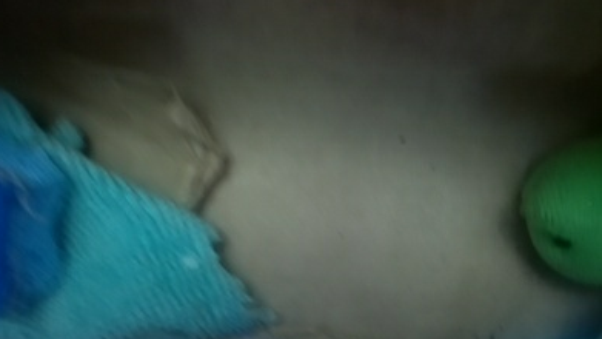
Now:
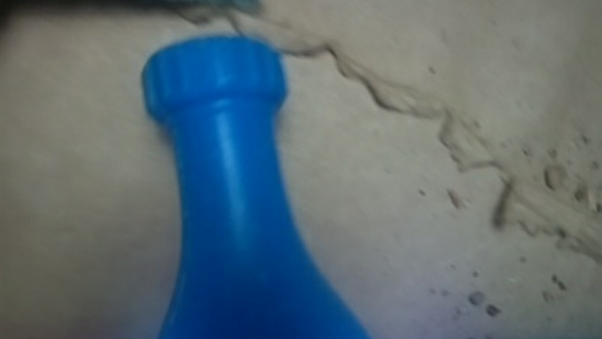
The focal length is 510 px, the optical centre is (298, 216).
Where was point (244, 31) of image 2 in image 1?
[273, 335]
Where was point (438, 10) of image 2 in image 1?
[374, 293]
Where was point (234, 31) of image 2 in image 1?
[267, 334]
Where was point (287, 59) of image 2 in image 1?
out of view
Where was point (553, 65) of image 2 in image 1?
[448, 305]
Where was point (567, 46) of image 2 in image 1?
[454, 292]
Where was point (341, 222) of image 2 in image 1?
out of view
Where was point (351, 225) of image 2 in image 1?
out of view
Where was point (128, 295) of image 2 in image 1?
out of view
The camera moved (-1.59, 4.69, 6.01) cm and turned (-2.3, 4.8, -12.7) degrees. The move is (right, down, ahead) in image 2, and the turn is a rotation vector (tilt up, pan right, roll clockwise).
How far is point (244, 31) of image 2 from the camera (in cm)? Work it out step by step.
Match in image 1: (273, 335)
Lens distortion: small
Corrected for the turn = (273, 335) rotated by (2.3, -4.8, 12.7) degrees = (207, 302)
Disparity in y = 302 − 31 = 271 px
Pixels from centre = 302 − 216 = 86 px
Depth = (focal length × move down − pixels from centre × move ahead) ÷ disparity = (510 × 4.69 − 86 × 6.01) ÷ 271 = (2391.9 − 516.86) ÷ 271 = 1875.04 ÷ 271 = 6.9 cm
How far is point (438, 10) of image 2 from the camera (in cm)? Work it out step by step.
Match in image 1: (374, 293)
Lens distortion: small
Corrected for the turn = (374, 293) rotated by (2.3, -4.8, 12.7) degrees = (315, 282)
Disparity in y = 282 − 10 = 272 px
Pixels from centre = 282 − 216 = 66 px
Depth = (focal length × move down − pixels from centre × move ahead) ÷ disparity = (510 × 4.69 − 66 × 6.01) ÷ 272 = (2391.9 − 396.66) ÷ 272 = 1995.24 ÷ 272 = 7.3 cm
